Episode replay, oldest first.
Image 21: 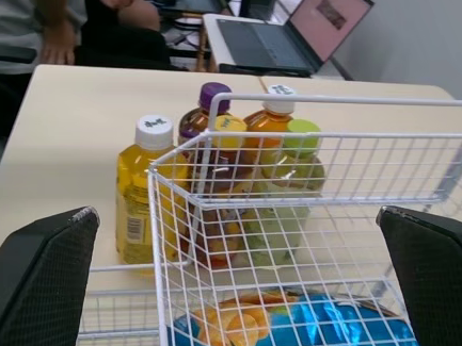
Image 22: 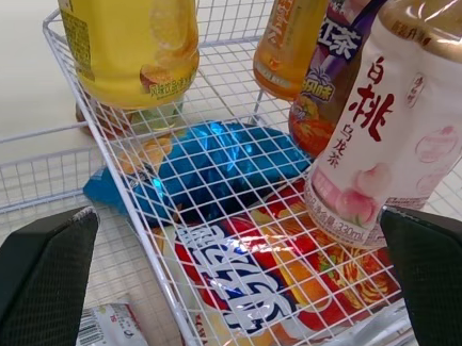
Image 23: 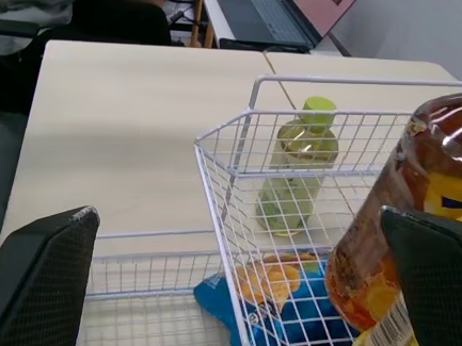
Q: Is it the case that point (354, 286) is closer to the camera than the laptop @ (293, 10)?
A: yes
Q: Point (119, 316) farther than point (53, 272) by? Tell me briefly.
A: The gap is 29.0 centimetres.
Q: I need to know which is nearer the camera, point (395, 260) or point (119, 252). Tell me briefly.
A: Point (395, 260) is closer to the camera.
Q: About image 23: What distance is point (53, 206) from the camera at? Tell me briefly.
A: Looks like 43.7 centimetres.
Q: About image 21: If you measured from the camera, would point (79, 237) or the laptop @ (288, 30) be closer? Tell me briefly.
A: Point (79, 237) is in front.
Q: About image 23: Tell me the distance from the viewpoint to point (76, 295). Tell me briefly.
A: Roughly 8.6 centimetres from the viewpoint.
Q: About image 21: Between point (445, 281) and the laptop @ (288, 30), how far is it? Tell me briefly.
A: They're about 125.3 centimetres apart.
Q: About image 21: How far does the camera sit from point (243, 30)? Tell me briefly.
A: That's 121.5 centimetres.
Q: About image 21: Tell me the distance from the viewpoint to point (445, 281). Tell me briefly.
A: About 7.8 centimetres from the camera.
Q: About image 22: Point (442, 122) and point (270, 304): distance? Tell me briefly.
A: It's about 15.4 centimetres.
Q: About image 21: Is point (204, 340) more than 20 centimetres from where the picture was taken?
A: yes
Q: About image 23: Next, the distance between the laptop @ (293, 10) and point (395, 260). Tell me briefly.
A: Around 122.5 centimetres, point to point.
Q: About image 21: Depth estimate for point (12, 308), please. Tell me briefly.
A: About 5.8 centimetres.
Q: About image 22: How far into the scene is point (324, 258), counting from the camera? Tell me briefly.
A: About 29.8 centimetres.
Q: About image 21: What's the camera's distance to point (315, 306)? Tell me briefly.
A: Estimated at 28.2 centimetres.
